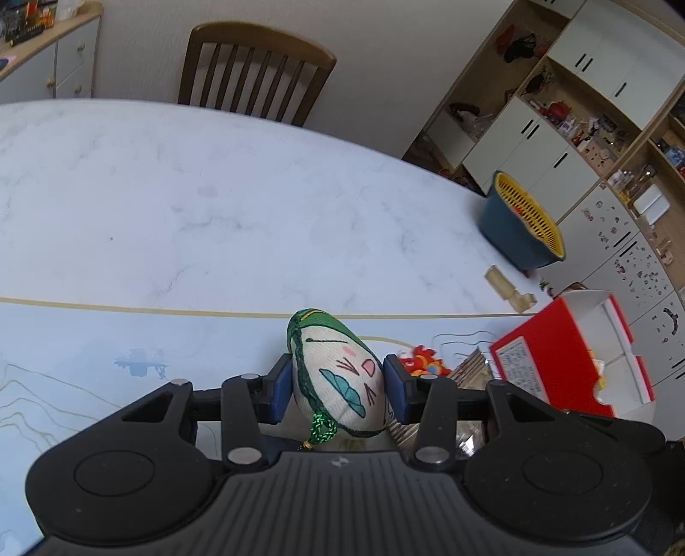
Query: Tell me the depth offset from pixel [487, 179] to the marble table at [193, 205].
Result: -1.989 m.
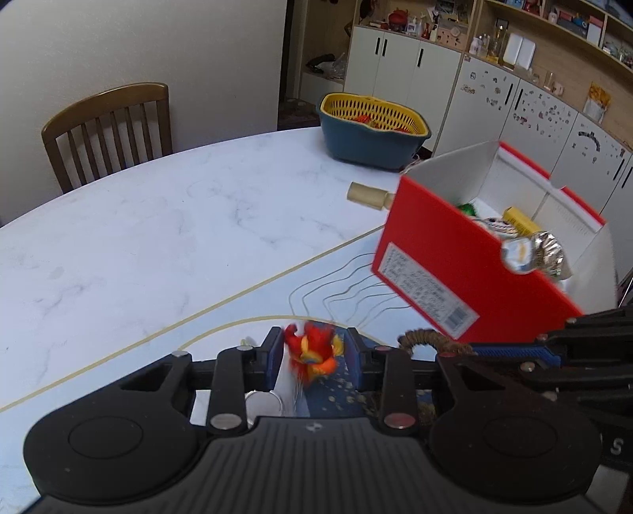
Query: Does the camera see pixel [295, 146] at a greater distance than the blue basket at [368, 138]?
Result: Yes.
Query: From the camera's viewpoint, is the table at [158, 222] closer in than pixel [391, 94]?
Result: Yes.
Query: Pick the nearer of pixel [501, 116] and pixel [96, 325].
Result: Pixel [96, 325].
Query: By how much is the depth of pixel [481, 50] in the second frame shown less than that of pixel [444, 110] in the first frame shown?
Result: 1.305 m.
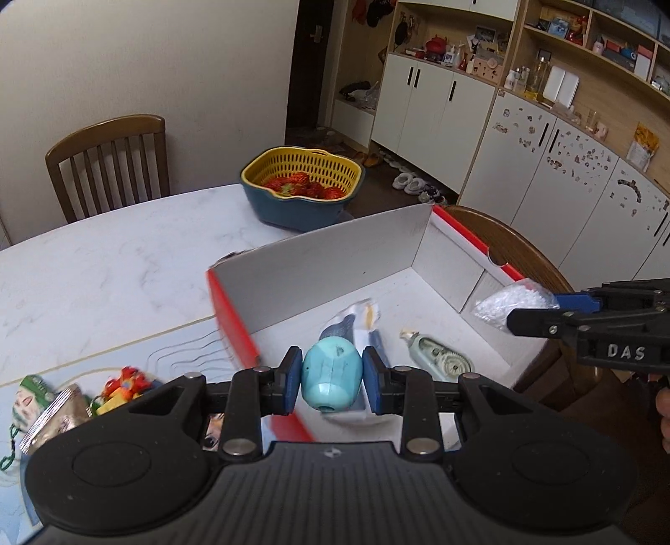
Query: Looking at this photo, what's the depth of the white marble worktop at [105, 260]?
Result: 0.371 m.
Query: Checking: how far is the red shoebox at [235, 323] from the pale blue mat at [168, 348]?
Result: 0.148 m.
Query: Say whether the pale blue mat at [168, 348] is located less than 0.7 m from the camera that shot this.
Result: Yes.
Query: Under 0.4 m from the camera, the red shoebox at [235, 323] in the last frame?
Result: Yes.
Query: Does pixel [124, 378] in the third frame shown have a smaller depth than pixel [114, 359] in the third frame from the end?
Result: No.
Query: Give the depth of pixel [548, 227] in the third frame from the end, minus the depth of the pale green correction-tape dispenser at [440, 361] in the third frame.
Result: 0.199 m.
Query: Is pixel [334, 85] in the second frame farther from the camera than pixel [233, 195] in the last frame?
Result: Yes.
